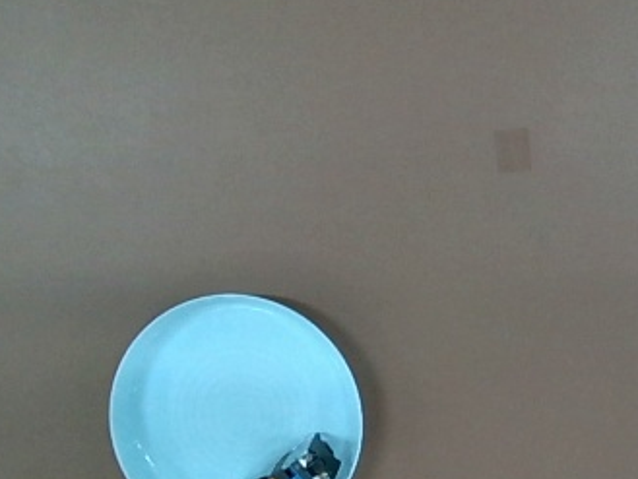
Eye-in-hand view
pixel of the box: No box in this image.
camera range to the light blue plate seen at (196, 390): 0.571 m.
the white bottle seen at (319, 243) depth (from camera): Not visible.
